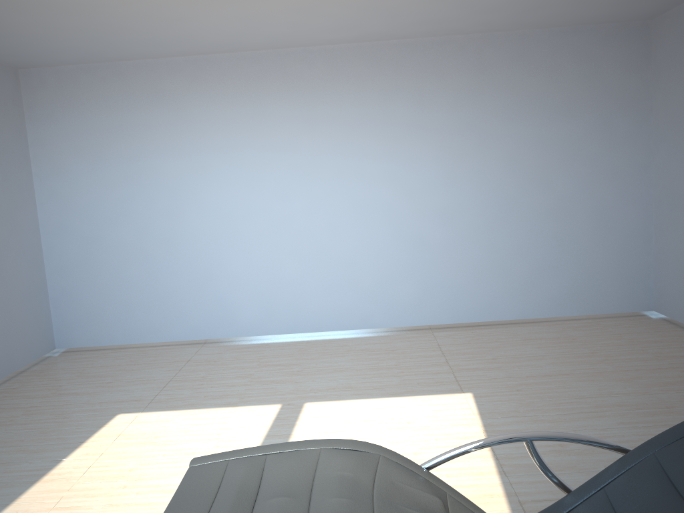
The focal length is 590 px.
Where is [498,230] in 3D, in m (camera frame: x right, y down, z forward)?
(1.60, -0.27, 6.06)

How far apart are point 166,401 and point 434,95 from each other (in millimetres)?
3795

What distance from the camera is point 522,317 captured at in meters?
6.17

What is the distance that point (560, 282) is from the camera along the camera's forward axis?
20.1ft

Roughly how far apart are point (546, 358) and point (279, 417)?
2335mm

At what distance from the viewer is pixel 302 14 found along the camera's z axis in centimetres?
474

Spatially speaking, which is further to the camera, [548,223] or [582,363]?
[548,223]

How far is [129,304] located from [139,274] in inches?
13.5

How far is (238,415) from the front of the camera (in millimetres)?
4200

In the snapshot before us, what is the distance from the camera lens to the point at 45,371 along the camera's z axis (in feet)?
18.5

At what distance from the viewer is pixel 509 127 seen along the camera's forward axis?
5928mm

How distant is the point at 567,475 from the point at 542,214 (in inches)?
137

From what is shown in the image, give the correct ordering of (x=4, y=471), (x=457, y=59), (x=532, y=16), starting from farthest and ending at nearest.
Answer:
1. (x=457, y=59)
2. (x=532, y=16)
3. (x=4, y=471)

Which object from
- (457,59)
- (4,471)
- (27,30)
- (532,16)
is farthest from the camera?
(457,59)

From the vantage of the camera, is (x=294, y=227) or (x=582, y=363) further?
(x=294, y=227)

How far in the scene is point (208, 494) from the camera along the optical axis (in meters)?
1.78

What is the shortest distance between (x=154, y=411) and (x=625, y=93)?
17.2ft

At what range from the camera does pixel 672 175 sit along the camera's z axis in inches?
220

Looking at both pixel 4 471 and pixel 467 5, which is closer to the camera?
pixel 4 471

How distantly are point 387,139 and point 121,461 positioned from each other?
3.84m

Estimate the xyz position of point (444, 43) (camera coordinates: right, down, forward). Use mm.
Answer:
(1011, -2097, 5838)

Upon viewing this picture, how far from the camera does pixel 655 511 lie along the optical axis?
178cm

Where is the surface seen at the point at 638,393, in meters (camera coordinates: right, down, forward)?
(2.05, 0.94, 4.08)
